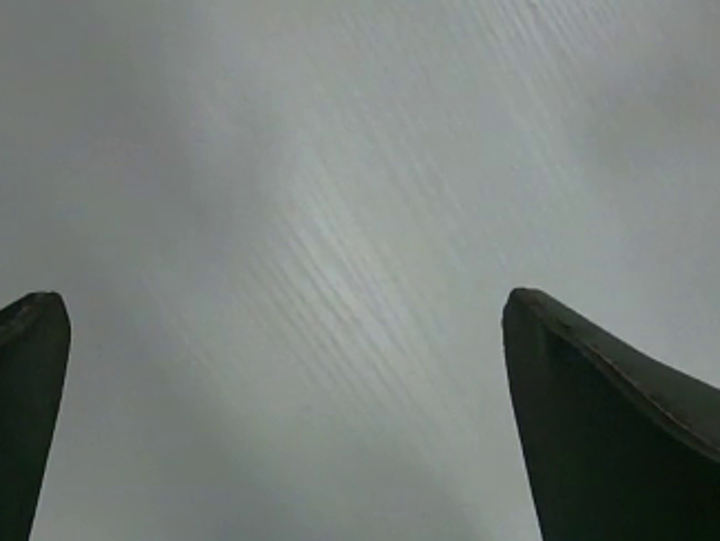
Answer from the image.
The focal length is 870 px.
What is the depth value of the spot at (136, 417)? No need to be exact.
approx. 32 centimeters

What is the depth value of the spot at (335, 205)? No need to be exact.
approx. 32 centimeters

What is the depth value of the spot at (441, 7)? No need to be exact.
approx. 31 centimeters

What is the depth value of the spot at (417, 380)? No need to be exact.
approx. 34 centimeters

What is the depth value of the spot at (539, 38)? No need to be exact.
approx. 32 centimeters

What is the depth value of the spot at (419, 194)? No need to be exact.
approx. 32 centimeters

